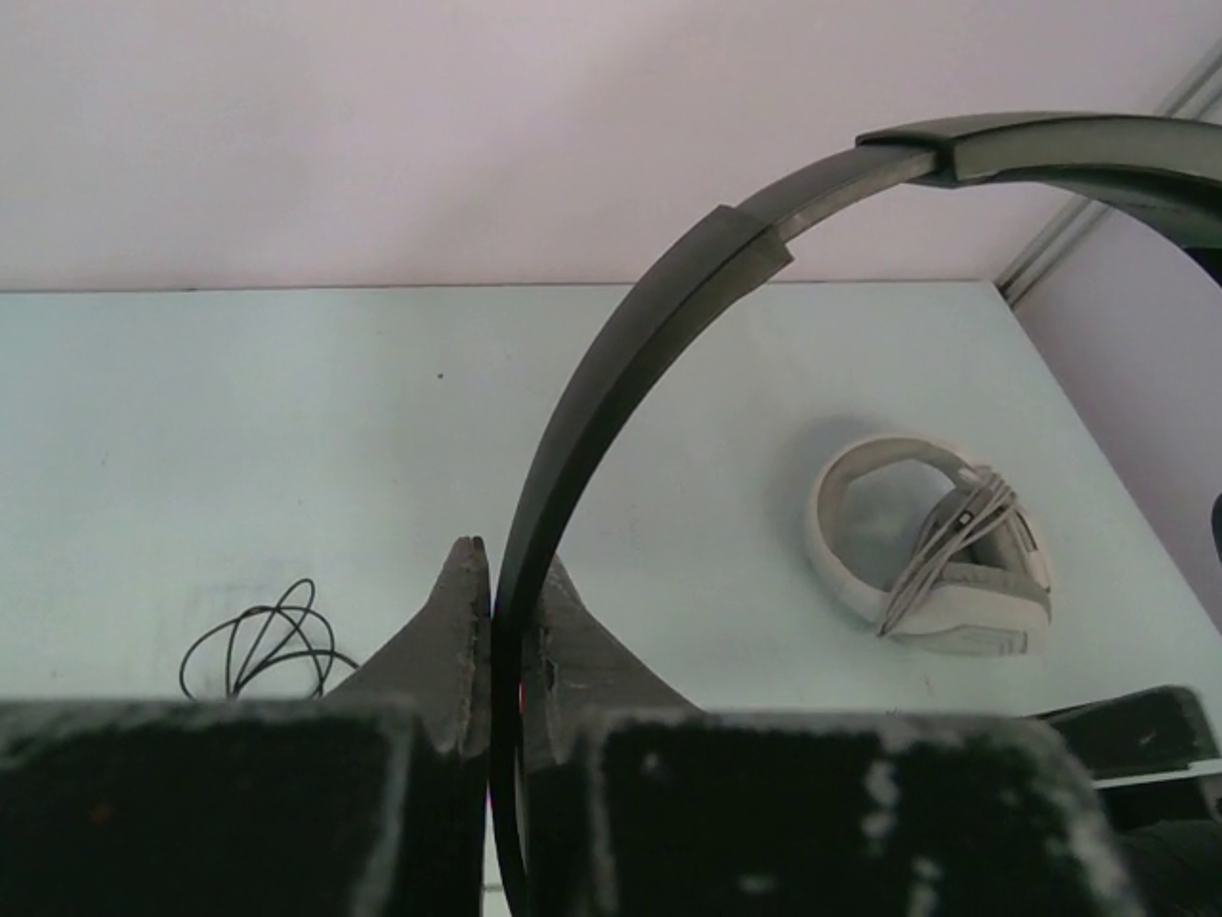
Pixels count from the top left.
Operator: Please estimate how far the bulkier black headset seen at (1211,182) lies from the small headphones seen at (965,606).
a) 0.581m
b) 1.164m
Robot: a
Operator: Does a 0.33m opening suffice to grasp the small headphones seen at (965,606) across its width?
a) No
b) Yes
Robot: b
Operator: Need to know the nearer one: the small headphones seen at (965,606) or the bulkier black headset seen at (1211,182).
a) the bulkier black headset
b) the small headphones
Robot: a
